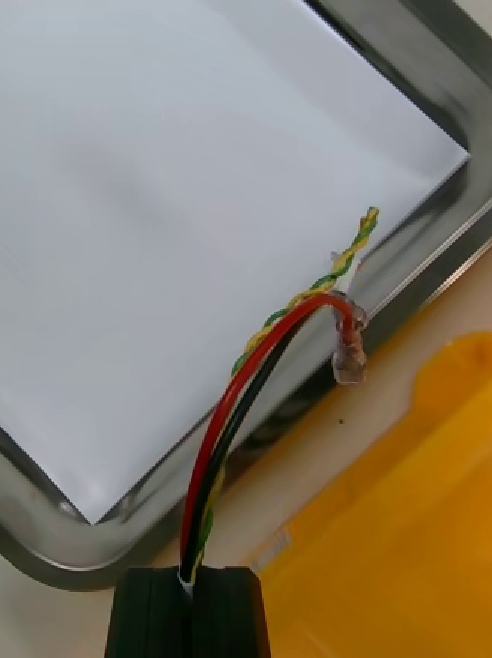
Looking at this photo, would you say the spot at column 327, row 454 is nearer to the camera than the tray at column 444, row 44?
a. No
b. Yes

a

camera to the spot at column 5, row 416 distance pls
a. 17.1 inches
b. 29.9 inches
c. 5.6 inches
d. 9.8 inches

d

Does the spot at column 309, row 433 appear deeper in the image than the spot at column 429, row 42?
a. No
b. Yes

b

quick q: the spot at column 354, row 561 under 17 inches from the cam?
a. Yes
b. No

a

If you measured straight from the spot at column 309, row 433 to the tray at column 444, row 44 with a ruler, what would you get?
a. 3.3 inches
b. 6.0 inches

b

